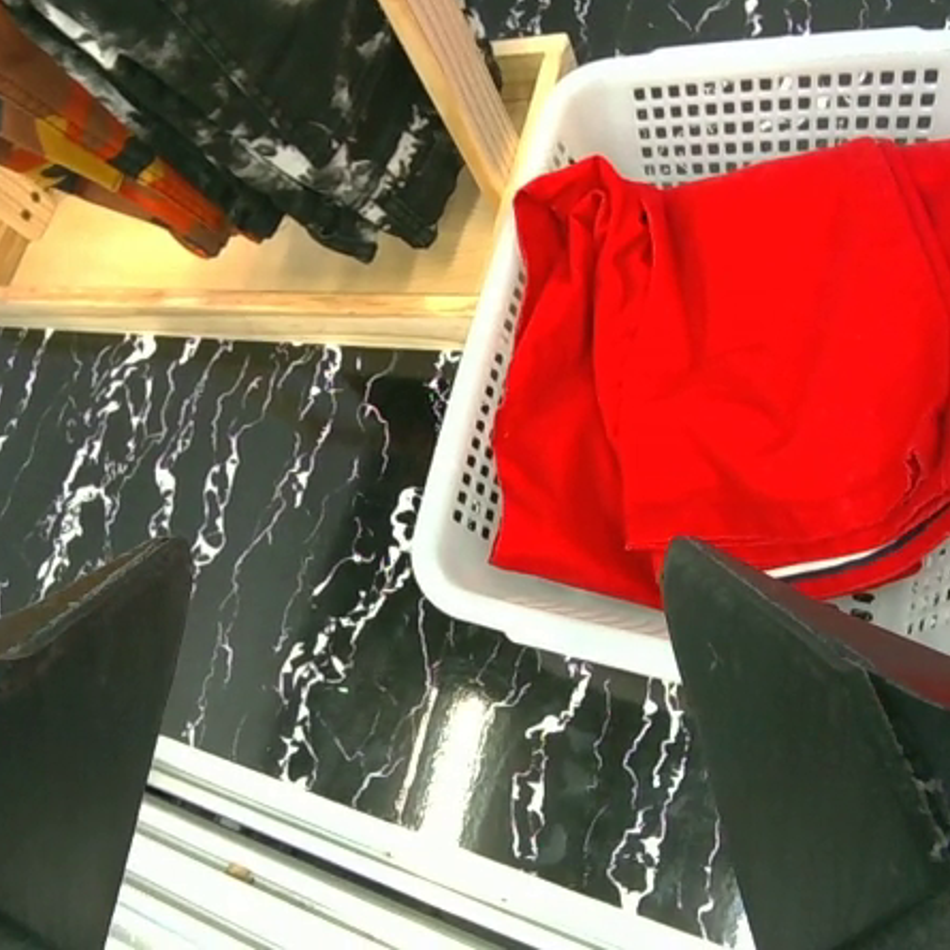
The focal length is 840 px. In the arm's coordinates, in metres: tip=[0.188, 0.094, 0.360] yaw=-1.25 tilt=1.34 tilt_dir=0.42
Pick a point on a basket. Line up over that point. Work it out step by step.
Basket: pixel (688, 112)
Going straight down, the gripper lands at: (686, 745)
Gap right in the image: about 0.060 m
Gap up in the image: about 0.352 m
Image right, in the arm's axes = (cos(yaw), sin(yaw)) = (cos(-1.25), sin(-1.25)) = (0.315, -0.949)
Image up, in the arm's axes = (-sin(yaw), cos(yaw)) = (0.949, 0.315)
Move = gap right * image right + gap up * image up = 0.060 * (0.315, -0.949) + 0.352 * (0.949, 0.315) = (0.353, 0.054) m
New position = tip + move = (0.188, 0.094) + (0.353, 0.054) = (0.541, 0.148) m
Length of the move = sqrt(0.353^2 + 0.054^2) = 0.357 m
Already lined up (within 0.02 m)? 0.357 >= 0.02, so no
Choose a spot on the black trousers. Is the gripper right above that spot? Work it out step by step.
Black trousers: pixel (242, 43)
Going straight down, the gripper lands at: (686, 745)
Gap right in the image: about -0.137 m
Gap up in the image: about 0.310 m
Image right, in the arm's axes = (cos(yaw), sin(yaw)) = (cos(-1.25), sin(-1.25)) = (0.315, -0.949)
Image up, in the arm's axes = (-sin(yaw), cos(yaw)) = (0.949, 0.315)
Move = gap right * image right + gap up * image up = -0.137 * (0.315, -0.949) + 0.310 * (0.949, 0.315) = (0.251, 0.228) m
New position = tip + move = (0.188, 0.094) + (0.251, 0.228) = (0.439, 0.322) m
Length of the move = sqrt(0.251^2 + 0.228^2) = 0.339 m
Lined up (within 0.02 m)? 0.339 >= 0.02, so no
